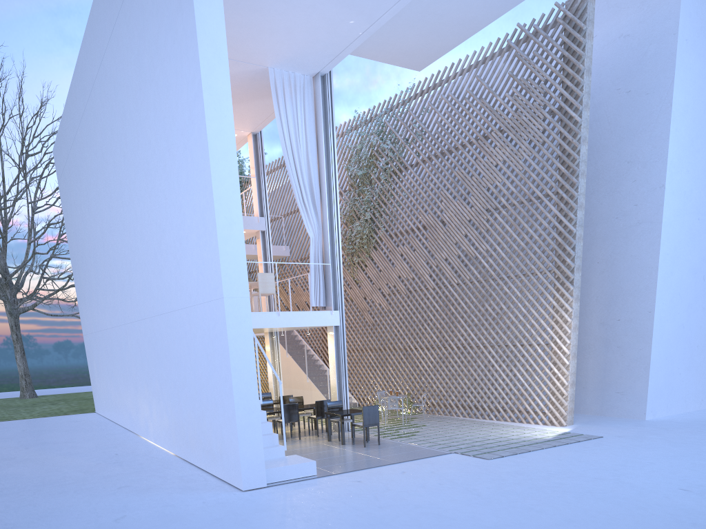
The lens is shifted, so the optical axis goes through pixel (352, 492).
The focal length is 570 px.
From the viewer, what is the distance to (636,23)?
5.95 meters

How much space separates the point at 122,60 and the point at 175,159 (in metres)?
1.66

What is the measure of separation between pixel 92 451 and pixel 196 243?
10.3 feet

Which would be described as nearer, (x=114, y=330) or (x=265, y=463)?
(x=265, y=463)

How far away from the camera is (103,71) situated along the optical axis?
565cm

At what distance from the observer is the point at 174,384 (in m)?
5.43

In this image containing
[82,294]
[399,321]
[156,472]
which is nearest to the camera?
[156,472]

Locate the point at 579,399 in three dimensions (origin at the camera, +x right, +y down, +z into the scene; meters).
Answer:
(2.93, -1.21, 7.34)

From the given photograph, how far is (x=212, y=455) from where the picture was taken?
478cm

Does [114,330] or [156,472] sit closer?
[156,472]

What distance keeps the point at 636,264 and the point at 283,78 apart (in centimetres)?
428

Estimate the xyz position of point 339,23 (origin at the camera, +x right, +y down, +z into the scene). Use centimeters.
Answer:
(-12, -410, 495)

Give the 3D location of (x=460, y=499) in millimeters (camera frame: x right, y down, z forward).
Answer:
(718, 45, 3798)

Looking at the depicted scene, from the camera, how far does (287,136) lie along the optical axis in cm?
589

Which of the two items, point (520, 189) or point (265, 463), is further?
point (520, 189)

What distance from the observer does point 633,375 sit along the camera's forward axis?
6651 mm

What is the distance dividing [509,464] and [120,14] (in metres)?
5.02

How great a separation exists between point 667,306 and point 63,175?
9.01 metres

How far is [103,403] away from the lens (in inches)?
378

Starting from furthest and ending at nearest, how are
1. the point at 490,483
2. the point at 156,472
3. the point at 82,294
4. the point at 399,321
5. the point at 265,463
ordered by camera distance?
the point at 82,294 → the point at 399,321 → the point at 156,472 → the point at 265,463 → the point at 490,483

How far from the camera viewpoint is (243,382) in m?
4.09

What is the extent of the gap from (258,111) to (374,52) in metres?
1.58

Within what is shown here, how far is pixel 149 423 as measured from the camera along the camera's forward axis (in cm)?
667
